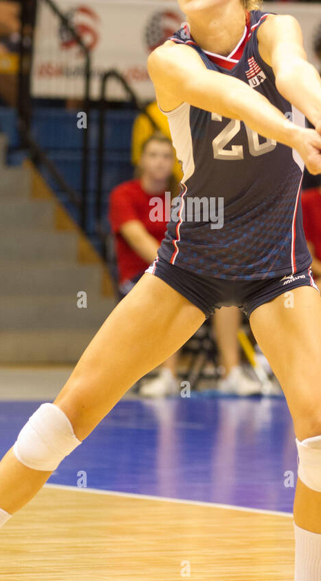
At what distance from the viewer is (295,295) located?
12.6 feet

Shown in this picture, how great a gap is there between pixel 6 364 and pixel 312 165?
8508 millimetres

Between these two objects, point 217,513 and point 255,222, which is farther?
point 217,513

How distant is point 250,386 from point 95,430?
1.98 meters

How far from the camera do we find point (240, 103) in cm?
340

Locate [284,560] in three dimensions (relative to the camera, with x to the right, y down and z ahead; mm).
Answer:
(421, 915, 4956)

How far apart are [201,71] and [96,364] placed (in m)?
0.83

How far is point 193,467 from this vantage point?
702cm

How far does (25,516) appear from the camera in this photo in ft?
18.9

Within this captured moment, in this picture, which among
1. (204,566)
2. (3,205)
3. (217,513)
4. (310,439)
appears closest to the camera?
(310,439)

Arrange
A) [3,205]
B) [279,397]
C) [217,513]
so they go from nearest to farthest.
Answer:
[217,513] < [279,397] < [3,205]

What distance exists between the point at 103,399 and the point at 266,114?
3.21 ft

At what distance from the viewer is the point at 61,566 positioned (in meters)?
4.76

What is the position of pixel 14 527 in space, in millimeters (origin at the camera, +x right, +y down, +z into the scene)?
(-551, 892, 5519)

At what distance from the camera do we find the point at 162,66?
3753 mm

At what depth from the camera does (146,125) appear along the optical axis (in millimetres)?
10883

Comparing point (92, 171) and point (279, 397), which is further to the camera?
point (92, 171)

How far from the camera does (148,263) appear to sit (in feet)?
31.2

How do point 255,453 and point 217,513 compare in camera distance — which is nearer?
point 217,513

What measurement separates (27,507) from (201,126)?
8.45 feet

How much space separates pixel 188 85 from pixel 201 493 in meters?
3.06

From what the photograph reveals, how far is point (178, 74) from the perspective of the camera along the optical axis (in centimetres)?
367

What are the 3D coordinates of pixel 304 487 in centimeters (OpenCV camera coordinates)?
(38, 52, 387)
